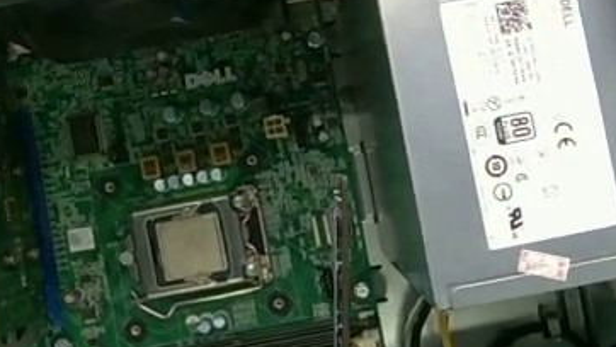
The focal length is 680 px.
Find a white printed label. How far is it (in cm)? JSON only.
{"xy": [516, 43], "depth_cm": 20.8}
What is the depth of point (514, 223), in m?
0.206
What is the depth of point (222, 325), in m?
0.339
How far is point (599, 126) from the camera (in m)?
0.207
